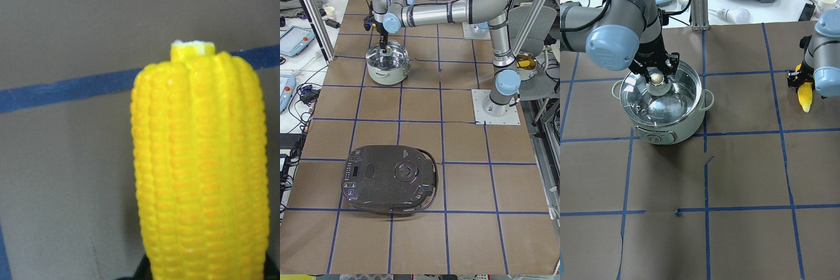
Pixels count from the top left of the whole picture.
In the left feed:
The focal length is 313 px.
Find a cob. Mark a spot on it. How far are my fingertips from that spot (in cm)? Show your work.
Where the fingertips would meet: pixel (203, 254), depth ≈ 16.0 cm
Cob: pixel (199, 181), depth ≈ 10.3 cm
Forward = object depth - fingertip depth = 10.3 - 16.0 = -5.7 cm
Right of the fingertips ≈ -0.6 cm
Down from the fingertips ≈ -4.5 cm
Distance = sqrt(forward^2 + right^2 + down^2) = sqrt((-5.7)^2 + (-0.6)^2 + (-4.5)^2) = 7.3 cm
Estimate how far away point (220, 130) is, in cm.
10.4
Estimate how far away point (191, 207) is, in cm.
10.4
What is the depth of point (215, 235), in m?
0.104
